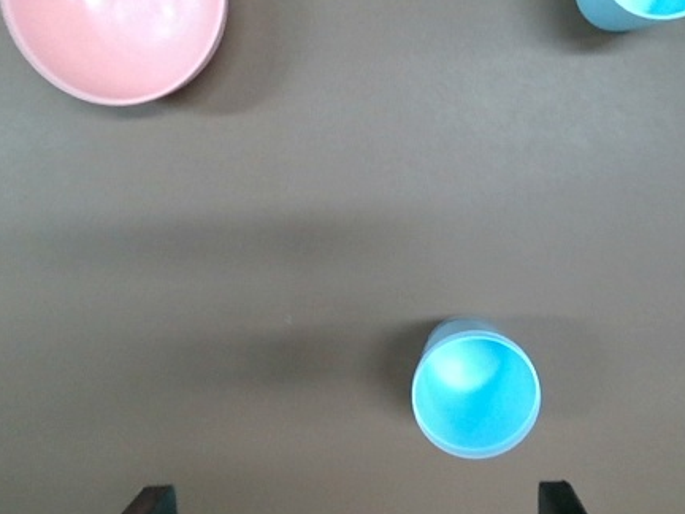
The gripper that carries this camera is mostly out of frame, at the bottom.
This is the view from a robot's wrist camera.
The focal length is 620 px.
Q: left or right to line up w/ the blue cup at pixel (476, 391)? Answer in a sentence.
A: With the gripper as reference, the blue cup at pixel (476, 391) sits to the right.
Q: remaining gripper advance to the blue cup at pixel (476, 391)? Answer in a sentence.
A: The forward offset of the blue cup at pixel (476, 391) from the gripper's fingertips along the gripper's pointing direction is 272 mm.
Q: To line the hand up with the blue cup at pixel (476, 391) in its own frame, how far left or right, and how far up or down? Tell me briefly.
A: Move the gripper 68 mm right and 61 mm down.
